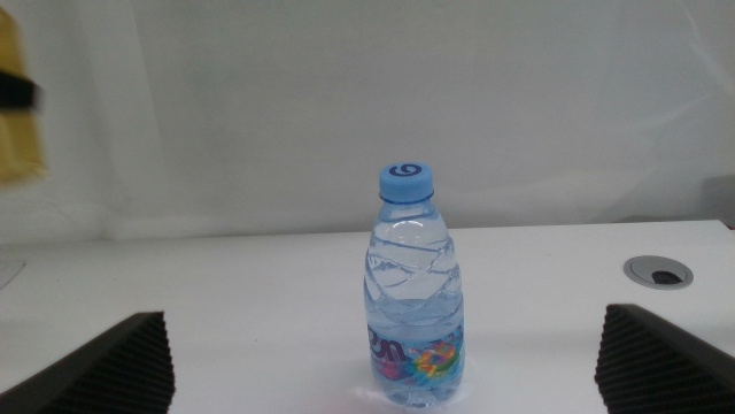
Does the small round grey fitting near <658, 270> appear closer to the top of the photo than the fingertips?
yes

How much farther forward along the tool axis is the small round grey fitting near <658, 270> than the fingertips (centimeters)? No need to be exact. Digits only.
33

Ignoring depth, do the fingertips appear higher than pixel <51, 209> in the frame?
no

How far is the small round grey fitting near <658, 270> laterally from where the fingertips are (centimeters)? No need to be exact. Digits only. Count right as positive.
26

